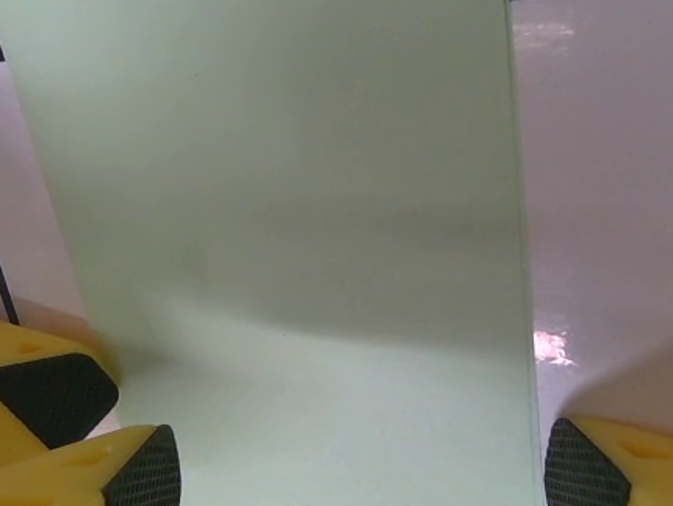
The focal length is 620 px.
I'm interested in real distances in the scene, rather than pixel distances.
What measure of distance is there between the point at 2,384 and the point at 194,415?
0.039 meters

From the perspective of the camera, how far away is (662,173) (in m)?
0.072

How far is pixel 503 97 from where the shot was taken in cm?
7.7

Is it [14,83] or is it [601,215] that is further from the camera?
[14,83]

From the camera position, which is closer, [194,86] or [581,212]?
[581,212]

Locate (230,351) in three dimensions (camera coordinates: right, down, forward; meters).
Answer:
(-0.020, 0.019, 0.120)

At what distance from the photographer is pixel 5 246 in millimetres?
144

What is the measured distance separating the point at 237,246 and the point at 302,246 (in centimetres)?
1.4

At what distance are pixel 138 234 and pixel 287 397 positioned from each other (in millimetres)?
42

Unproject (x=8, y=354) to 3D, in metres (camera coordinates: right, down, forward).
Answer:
(-0.068, 0.021, 0.130)

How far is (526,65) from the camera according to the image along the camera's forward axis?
0.074 meters

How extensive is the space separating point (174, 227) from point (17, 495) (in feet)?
0.176

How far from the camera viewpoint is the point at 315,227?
0.099 metres

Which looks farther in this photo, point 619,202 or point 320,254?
point 320,254

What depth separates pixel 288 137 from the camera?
0.311ft

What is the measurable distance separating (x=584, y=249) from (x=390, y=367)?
0.038 metres

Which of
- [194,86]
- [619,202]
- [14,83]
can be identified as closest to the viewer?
[619,202]

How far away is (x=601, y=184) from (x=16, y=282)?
0.431 feet

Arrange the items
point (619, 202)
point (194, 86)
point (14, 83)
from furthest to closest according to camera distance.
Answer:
1. point (14, 83)
2. point (194, 86)
3. point (619, 202)

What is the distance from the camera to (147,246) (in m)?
0.120

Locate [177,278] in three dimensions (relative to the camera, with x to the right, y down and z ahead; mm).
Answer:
(-30, 5, 119)

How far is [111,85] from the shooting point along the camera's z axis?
10.8 centimetres

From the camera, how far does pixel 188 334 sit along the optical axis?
12.4 centimetres
